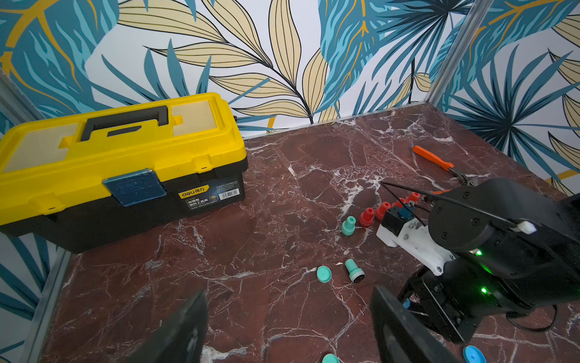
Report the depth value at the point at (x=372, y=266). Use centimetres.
38.8 centimetres
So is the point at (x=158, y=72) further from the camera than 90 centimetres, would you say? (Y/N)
N
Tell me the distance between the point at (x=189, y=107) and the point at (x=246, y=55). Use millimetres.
219 millimetres
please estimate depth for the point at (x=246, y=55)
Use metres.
0.506 metres
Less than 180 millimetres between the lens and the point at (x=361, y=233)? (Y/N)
N
